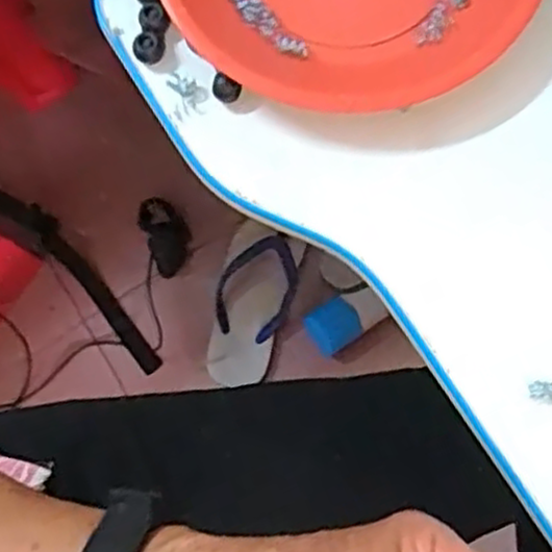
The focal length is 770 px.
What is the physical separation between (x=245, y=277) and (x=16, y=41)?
0.40m

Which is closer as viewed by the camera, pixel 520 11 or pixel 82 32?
pixel 520 11

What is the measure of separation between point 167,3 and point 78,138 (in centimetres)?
67.9

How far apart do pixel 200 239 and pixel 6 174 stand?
0.27 m

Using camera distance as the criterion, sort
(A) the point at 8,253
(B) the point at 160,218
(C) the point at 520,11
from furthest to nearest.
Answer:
(B) the point at 160,218 > (A) the point at 8,253 > (C) the point at 520,11

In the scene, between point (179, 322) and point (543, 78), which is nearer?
point (543, 78)

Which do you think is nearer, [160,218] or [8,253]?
[8,253]

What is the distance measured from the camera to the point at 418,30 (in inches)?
14.96

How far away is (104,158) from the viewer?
1.01 metres

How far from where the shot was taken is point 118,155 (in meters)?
1.01

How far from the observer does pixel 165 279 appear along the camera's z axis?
101.5cm

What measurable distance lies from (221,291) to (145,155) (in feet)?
0.66

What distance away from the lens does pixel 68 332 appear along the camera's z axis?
99.5 cm

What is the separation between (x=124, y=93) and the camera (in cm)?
100.7

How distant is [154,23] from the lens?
0.38m

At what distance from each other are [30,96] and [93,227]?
196 millimetres

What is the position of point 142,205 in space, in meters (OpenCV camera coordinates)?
(-0.173, -0.093, 1.008)

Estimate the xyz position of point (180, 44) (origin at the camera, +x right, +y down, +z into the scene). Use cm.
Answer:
(-4.8, -11.7, 38.6)

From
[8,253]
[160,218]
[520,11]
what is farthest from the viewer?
[160,218]

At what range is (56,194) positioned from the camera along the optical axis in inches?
40.96

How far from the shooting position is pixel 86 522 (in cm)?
30.6

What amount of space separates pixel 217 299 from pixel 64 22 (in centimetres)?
38.3

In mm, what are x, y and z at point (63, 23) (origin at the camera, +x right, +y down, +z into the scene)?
(-253, -301, 915)
